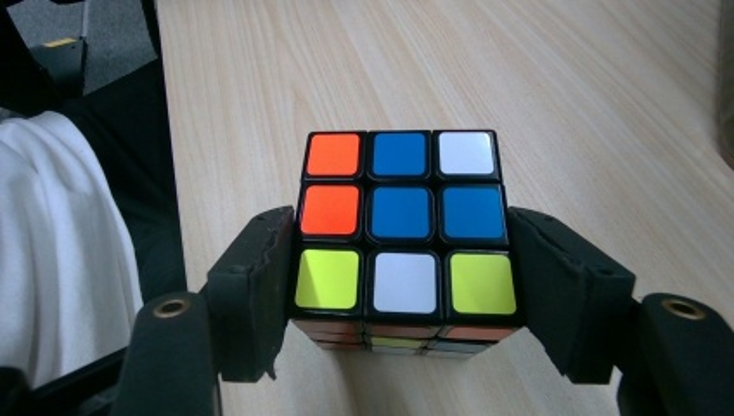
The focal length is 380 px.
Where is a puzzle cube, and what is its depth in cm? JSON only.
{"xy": [402, 227], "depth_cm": 8.3}
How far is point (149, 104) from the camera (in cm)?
27.9
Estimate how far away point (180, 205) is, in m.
0.171
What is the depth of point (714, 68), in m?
0.188
